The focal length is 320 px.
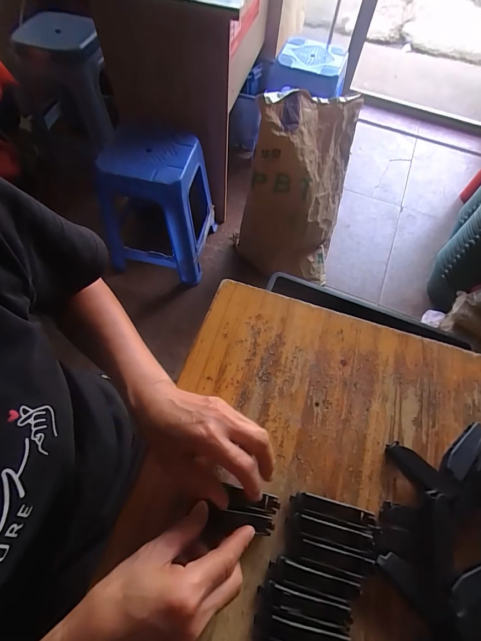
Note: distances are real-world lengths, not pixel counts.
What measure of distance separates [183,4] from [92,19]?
15.62 inches

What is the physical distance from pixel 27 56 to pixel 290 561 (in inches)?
62.11

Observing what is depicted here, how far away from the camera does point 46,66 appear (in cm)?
112.3

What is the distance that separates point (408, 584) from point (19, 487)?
31.5 centimetres

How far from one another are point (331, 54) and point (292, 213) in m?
0.745

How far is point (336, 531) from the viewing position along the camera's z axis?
0.288 m

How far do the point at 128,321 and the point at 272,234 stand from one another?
954 mm

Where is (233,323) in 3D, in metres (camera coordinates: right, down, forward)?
(-0.009, 0.004, 0.397)

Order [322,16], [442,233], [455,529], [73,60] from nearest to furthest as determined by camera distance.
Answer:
[455,529] < [73,60] < [442,233] < [322,16]

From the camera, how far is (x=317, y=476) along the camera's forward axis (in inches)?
12.76

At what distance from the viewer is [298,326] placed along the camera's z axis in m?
0.400

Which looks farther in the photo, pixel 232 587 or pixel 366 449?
pixel 366 449

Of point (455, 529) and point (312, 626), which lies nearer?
point (312, 626)

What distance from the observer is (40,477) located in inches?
9.11

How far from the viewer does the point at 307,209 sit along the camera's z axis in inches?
43.07

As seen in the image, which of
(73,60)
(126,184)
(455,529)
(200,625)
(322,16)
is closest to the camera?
(200,625)

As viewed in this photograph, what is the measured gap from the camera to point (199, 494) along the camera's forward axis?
0.267 m

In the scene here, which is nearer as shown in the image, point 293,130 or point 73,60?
point 293,130

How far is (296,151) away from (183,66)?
0.466m

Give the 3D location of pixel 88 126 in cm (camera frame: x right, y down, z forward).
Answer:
(-59.9, -76.7, 127.9)

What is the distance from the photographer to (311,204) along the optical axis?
1077mm

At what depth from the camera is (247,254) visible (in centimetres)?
133.2

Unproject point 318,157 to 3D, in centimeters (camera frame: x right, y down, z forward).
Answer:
(23.9, -49.9, 99.3)
